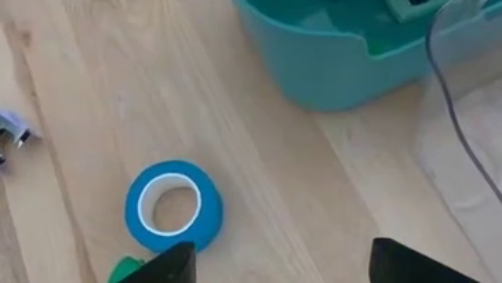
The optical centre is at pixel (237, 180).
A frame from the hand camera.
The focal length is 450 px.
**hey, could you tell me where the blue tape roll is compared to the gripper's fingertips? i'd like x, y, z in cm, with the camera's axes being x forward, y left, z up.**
(19.1, 5.5, 2.2)

